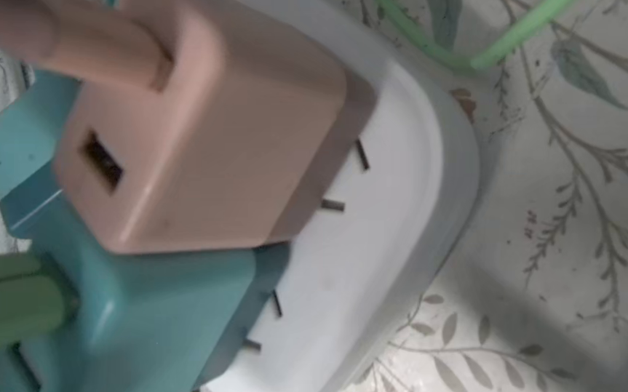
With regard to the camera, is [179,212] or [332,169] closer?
[179,212]

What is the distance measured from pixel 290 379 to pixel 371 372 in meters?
0.033

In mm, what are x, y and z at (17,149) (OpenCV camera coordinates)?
(-102, -16, 199)

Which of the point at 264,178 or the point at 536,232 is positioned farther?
the point at 536,232

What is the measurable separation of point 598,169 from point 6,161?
0.651 feet

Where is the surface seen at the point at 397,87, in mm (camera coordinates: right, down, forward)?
(18, -21, 101)

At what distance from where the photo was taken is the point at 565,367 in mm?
112

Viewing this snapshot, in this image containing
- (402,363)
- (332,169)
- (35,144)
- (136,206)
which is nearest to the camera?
(136,206)

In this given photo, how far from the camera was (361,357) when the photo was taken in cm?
12.2

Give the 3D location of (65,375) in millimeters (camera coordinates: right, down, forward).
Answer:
(-41, 29, 95)

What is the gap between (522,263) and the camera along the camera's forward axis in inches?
4.65

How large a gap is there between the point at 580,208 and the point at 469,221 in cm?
2.9

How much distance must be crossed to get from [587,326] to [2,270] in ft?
0.382

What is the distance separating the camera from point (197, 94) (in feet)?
0.244

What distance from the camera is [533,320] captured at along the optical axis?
117 millimetres

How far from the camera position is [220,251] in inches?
4.19

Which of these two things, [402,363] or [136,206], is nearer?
[136,206]

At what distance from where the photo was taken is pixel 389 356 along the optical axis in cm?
14.1

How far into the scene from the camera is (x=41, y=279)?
90mm

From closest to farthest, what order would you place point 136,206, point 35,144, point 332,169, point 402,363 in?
1. point 136,206
2. point 332,169
3. point 402,363
4. point 35,144

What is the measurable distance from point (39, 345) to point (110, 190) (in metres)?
0.031

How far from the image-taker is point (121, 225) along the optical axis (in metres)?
0.084

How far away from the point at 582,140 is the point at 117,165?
0.099 metres
